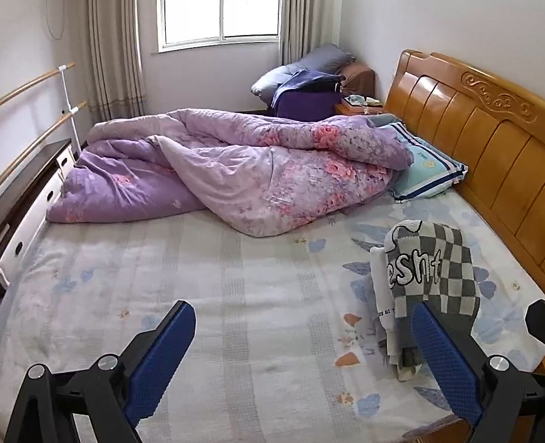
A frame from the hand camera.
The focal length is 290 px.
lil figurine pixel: can't see any lil figurine
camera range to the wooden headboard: 81.6 centimetres
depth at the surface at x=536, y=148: 70.2 centimetres
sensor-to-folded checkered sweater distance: 60.3 centimetres
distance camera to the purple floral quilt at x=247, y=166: 109.1 centimetres
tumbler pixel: tumbler not visible
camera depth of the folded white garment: 66.9 centimetres
